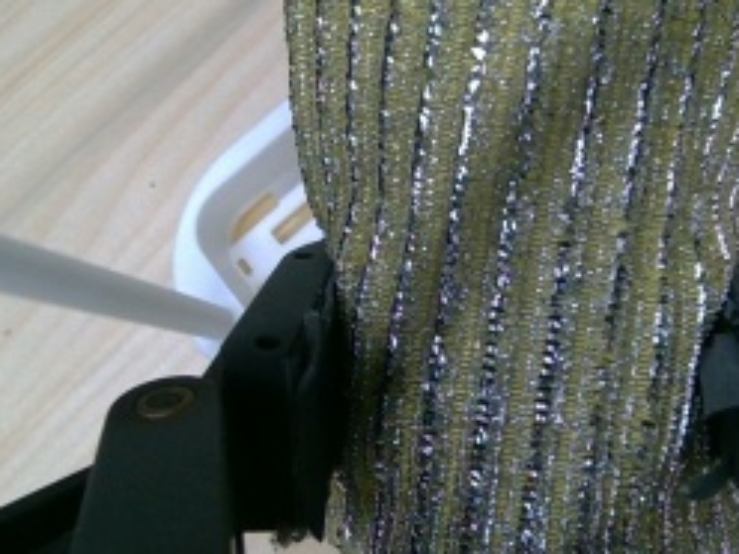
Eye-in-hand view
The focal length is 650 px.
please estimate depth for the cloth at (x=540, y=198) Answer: About 7.1 cm.
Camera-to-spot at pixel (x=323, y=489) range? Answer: About 8.6 cm from the camera.
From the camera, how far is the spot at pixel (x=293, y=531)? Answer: Around 8.0 cm.
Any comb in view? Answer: no
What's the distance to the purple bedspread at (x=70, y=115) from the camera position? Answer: I'd need a view that shows the purple bedspread, and this one doesn't.
